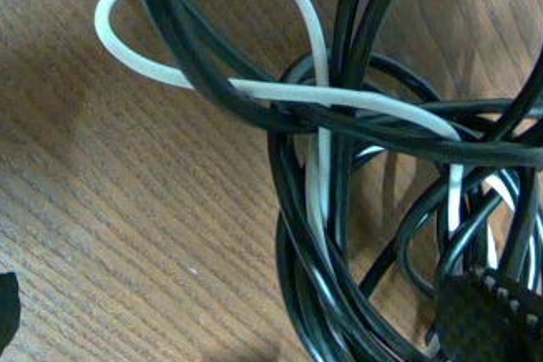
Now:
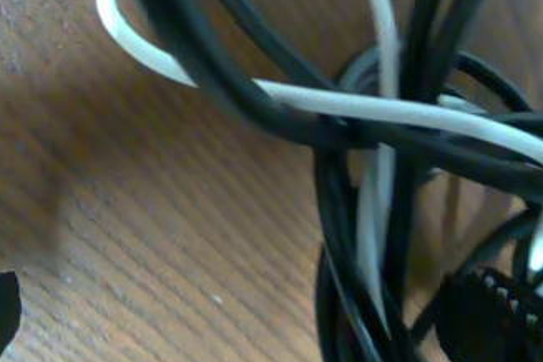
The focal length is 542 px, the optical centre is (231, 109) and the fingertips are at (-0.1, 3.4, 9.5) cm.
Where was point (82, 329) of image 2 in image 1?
[81, 299]
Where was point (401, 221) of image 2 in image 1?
[340, 188]
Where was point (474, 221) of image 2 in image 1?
[405, 196]
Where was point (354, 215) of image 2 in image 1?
[303, 187]
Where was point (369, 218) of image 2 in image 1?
[315, 188]
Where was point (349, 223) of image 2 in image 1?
[299, 194]
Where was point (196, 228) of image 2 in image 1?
[172, 211]
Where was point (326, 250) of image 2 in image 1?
[283, 215]
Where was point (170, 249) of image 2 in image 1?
[151, 229]
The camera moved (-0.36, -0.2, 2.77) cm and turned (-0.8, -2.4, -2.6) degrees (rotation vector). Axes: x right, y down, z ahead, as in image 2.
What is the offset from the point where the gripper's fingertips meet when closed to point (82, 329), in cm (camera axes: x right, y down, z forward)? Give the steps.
Match in image 1: (81, 299)
Lens distortion: small
Corrected for the turn = (81, 299) rotated by (0.8, 2.4, 2.6) degrees = (98, 282)
Shift in y = 282 - 329 = -47 px
Pixels from centre = 282 - 109 = 173 px
Depth = (focal length * move down - pixels from centre * move ahead) / shift = (542 * (-0.2) - 173 * 2.77) / (-47) = (-108.4 - 479.21) / (-47) = -587.61 / (-47) = 12.5 cm
Right of the camera = (x - centre x) * depth / focal length = (82 - 231) * 12.5 / 542 = -3.4 cm
Down from the camera = (y - centre y) * depth / focal length = (329 - 109) * 12.5 / 542 = 5.1 cm
Offset = (right, down, depth) - fingertips = (-3.4, 5.1, 12.5) - (-0.1, 3.4, 9.5) = (-3.3, 1.7, 3.0) cm
Is that point where the fingertips would close? no
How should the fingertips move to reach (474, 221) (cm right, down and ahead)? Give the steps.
Match in image 1: (405, 196)
Lens distortion: small
Corrected for the turn = (405, 196) rotated by (0.8, 2.4, 2.6) degrees = (426, 198)
Shift in x = 426 - 474 = -48 px
Pixels from centre = 426 - 231 = 195 px
Depth = (focal length * move right - pixels from centre * move ahead) / shift = (542 * (-0.36) - 195 * 2.77) / (-48) = (-195.12 - 540.15) / (-48) = -735.27 / (-48) = 15.3 cm
Right of the camera = (x - centre x) * depth / focal length = (474 - 231) * 15.3 / 542 = 6.9 cm
Down from the camera = (y - centre y) * depth / focal length = (221 - 109) * 15.3 / 542 = 3.2 cm
Offset = (right, down, depth) - fingertips = (6.9, 3.2, 15.3) - (-0.1, 3.4, 9.5) = (7.0, -0.2, 5.8) cm
Is that point where the fingertips would close? no
